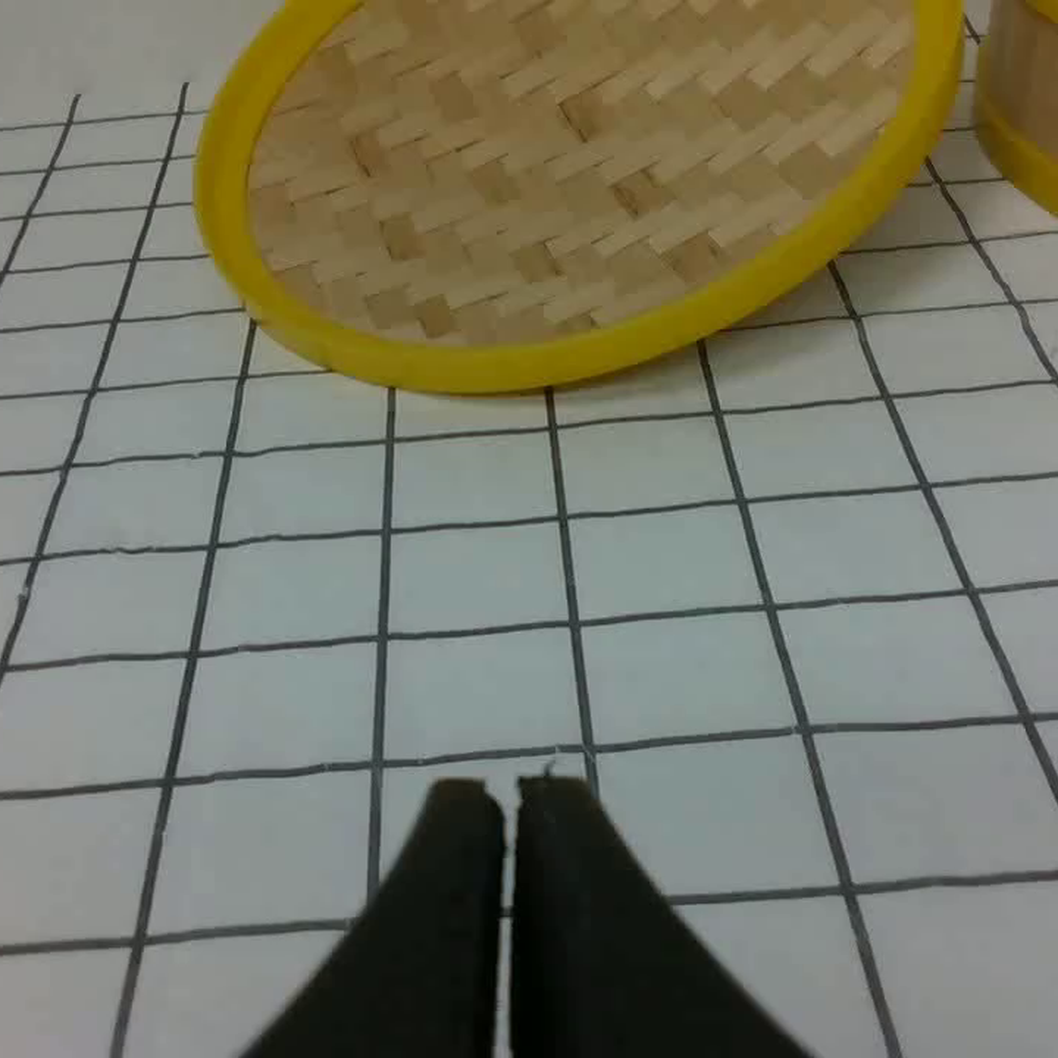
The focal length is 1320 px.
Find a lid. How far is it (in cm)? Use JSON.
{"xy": [563, 193], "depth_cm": 45.0}
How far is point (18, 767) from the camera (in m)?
0.303
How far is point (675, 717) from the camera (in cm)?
29.6
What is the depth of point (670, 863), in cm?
26.9
